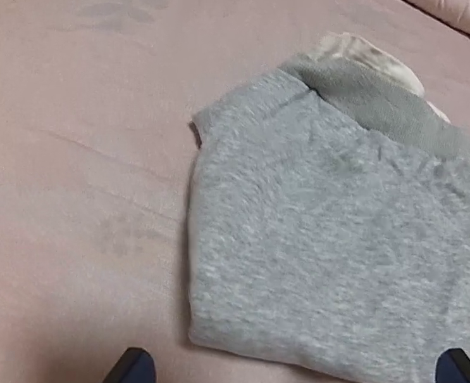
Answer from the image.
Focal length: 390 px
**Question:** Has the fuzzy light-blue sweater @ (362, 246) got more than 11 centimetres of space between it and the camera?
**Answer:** yes

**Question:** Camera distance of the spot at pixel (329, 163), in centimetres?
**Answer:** about 23.5 centimetres

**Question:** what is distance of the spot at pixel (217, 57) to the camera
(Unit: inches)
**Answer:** about 12.4 inches

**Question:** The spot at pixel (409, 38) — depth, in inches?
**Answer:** about 17.5 inches

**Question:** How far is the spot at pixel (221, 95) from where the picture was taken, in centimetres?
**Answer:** about 28.6 centimetres

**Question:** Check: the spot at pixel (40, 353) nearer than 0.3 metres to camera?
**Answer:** yes

